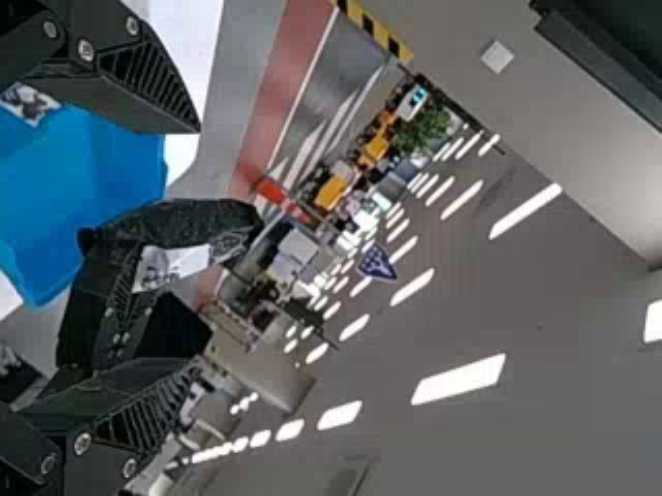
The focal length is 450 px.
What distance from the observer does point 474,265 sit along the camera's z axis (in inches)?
199.24

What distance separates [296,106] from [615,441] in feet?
11.930

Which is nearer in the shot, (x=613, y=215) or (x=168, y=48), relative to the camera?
(x=168, y=48)

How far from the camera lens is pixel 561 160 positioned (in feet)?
7.826

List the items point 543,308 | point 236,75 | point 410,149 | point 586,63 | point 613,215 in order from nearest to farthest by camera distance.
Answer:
1. point 586,63
2. point 613,215
3. point 236,75
4. point 543,308
5. point 410,149

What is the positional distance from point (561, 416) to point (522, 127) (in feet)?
5.201

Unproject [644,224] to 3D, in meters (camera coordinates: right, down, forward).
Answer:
(1.739, -0.132, 2.370)

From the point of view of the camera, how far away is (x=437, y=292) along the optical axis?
5.418m

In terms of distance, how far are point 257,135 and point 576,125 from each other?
2.619 m

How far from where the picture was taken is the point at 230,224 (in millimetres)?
314

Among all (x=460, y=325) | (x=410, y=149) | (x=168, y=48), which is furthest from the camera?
(x=410, y=149)

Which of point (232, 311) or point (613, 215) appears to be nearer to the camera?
point (613, 215)

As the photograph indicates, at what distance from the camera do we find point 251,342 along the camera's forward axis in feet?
22.912

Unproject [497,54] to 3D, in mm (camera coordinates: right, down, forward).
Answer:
(842, -979, 2203)

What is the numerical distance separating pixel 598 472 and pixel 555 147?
1.609 m

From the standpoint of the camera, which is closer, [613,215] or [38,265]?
[38,265]

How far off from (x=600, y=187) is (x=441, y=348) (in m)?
2.309

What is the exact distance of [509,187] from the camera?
6014 mm

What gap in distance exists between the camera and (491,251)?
4.939 metres

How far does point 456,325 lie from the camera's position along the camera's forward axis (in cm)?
432.4

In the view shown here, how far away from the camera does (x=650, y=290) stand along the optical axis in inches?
94.84

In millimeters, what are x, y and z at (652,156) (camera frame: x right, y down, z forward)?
(1600, -459, 2119)

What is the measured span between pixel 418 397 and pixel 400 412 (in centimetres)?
28.6
